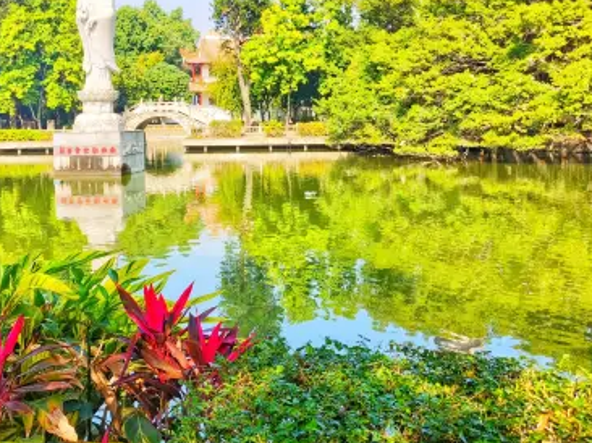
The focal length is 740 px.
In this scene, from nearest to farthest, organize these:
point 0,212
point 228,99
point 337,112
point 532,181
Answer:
point 0,212
point 532,181
point 337,112
point 228,99

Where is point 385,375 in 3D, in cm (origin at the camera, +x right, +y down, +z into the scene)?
(25, 44, 216)

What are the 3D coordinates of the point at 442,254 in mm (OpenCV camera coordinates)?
(1894, 422, 9853)

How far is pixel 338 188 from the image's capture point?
57.5 ft

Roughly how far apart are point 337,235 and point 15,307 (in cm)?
904

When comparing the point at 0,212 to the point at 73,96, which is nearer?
the point at 0,212

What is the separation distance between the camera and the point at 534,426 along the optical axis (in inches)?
72.7

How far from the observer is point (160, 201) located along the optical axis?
51.1ft

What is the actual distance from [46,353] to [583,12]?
74.9 feet

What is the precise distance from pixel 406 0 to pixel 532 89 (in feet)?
25.7

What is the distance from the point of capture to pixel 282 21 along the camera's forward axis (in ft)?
99.5

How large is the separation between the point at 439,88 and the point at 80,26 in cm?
1146

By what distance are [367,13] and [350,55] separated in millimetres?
1902

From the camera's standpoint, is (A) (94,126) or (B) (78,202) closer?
(B) (78,202)

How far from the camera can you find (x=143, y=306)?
110 inches

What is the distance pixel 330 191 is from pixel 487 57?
32.8ft

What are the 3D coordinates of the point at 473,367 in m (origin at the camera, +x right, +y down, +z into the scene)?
(0.53, 0.44, 2.33)

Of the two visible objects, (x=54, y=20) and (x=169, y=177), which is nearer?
(x=169, y=177)

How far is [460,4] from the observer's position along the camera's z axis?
24922mm

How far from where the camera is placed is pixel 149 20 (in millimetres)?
39351

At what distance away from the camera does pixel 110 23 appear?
21256 millimetres

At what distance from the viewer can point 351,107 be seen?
2739cm

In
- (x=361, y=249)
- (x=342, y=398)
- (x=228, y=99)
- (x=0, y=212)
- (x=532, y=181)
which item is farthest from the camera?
(x=228, y=99)
